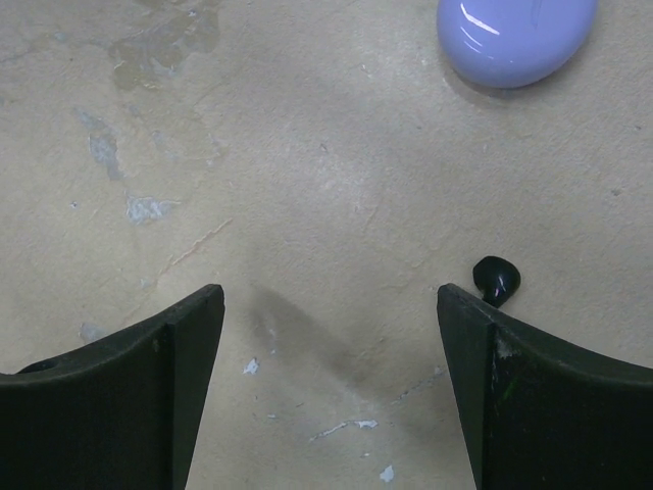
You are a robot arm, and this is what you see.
Query: Give me the depth of pixel x=475, y=311. Use centimeters. No need to be exact.
Result: 11 centimeters
Query: the lavender puck seen at x=515, y=35 further than 30 centimeters from cam
Reply YES or NO.
Result: NO
Query: how far away is the black earbud seen at x=497, y=279 from the lavender puck seen at x=515, y=35
Use centimeters. No need to be exact.
Result: 8 centimeters
